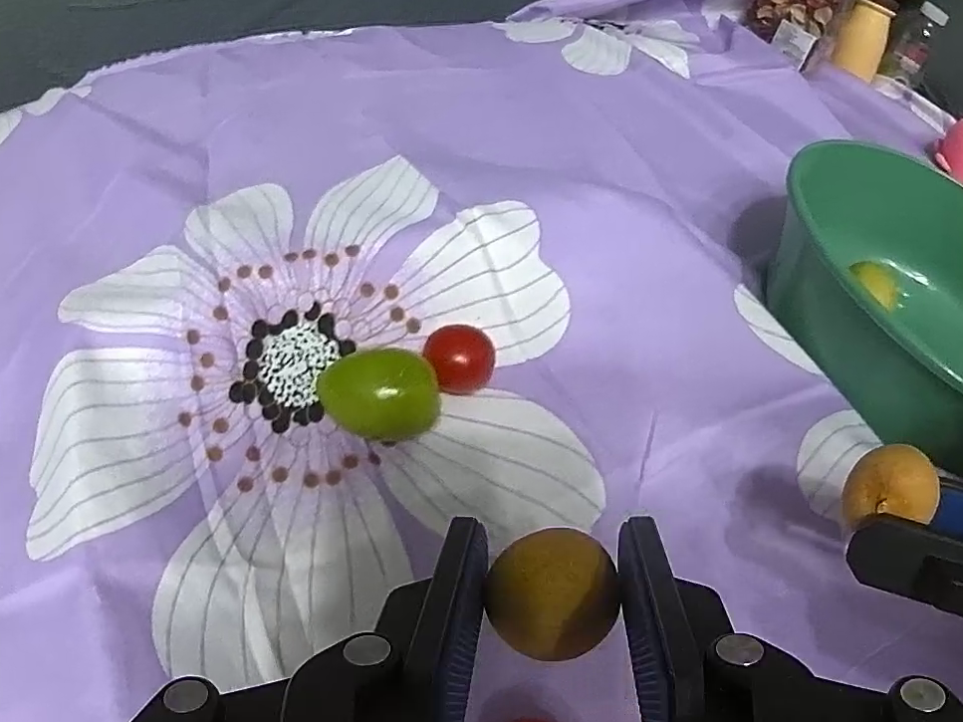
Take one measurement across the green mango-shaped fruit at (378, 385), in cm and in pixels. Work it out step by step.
Real size ≈ 3.2 cm
Opposite edges: (378, 349), (378, 440)
Size in the image = 440 - 349 = 91 px
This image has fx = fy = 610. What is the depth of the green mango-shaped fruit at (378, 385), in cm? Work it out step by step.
Distance = focal length * real size / size in the image = 610 * 3.2 / 91 = 21.5 cm
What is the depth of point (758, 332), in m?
0.256
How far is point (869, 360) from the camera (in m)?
0.220
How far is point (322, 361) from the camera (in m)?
0.227
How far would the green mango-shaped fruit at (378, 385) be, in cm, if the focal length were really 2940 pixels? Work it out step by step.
Distance = focal length * real size / size in the image = 2940 * 3.2 / 91 = 103.4 cm
